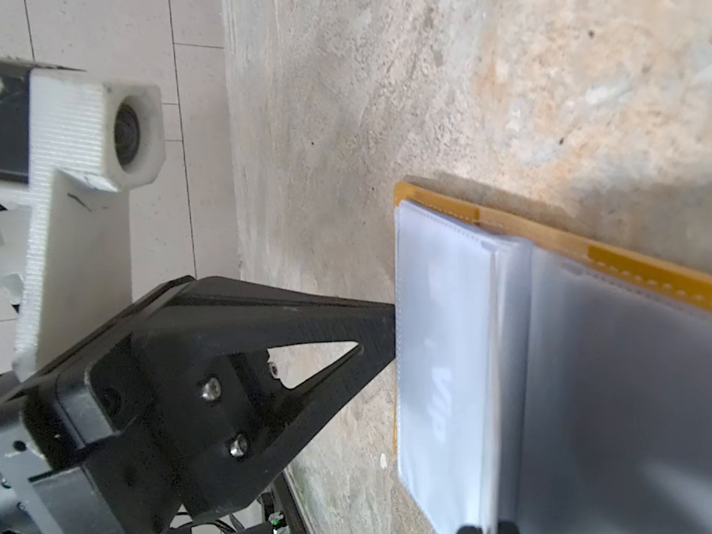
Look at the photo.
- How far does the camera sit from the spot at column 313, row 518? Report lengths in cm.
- 40.0 centimetres
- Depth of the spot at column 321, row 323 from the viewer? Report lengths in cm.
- 18.0 centimetres
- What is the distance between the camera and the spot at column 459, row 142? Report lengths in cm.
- 15.0 centimetres
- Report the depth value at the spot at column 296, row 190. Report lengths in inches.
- 14.0 inches
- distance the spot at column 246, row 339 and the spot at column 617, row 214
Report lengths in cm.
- 12.5 centimetres
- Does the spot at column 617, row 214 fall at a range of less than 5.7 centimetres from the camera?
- no
